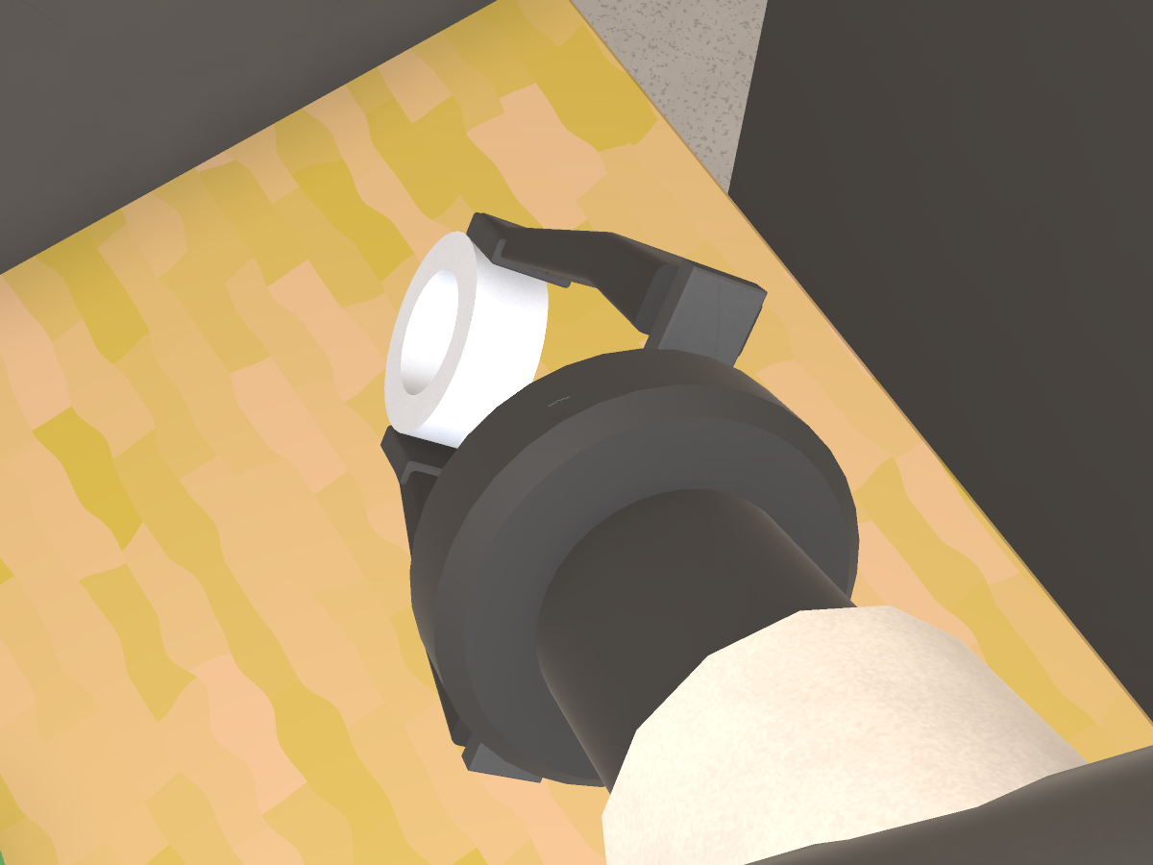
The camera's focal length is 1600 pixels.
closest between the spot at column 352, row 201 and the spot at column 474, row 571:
The spot at column 474, row 571.
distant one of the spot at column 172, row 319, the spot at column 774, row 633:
The spot at column 172, row 319.
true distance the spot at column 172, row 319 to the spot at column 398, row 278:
0.095m.
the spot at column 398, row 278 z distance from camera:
0.672m.
